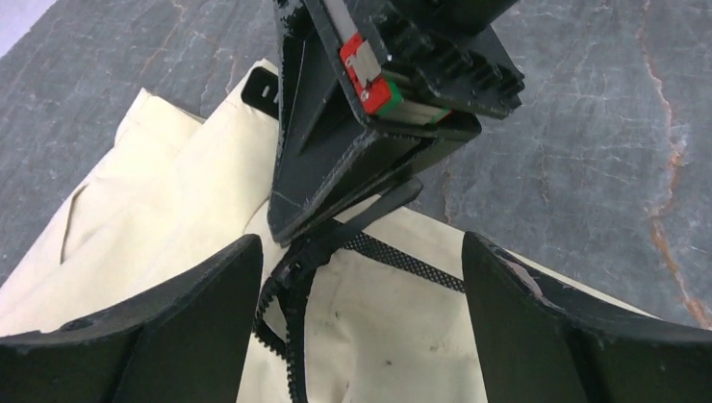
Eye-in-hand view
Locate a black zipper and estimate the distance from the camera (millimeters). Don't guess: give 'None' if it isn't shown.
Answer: (295,309), 172 mm
